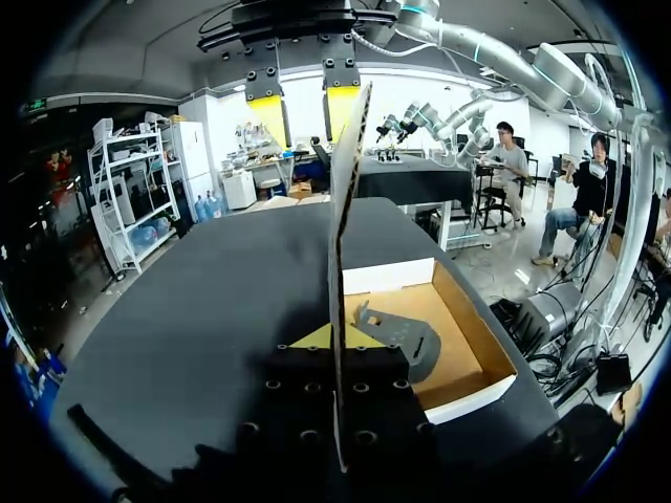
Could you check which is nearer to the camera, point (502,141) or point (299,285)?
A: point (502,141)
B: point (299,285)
B
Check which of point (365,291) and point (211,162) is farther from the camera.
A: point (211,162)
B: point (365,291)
A
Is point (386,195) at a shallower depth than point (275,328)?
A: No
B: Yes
A
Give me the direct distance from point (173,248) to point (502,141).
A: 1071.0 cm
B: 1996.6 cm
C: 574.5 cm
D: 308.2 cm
D
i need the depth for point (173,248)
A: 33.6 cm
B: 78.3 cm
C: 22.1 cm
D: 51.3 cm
D
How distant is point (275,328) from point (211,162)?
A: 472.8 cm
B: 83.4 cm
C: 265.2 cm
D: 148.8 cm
A
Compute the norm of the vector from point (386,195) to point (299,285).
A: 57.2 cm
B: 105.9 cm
B
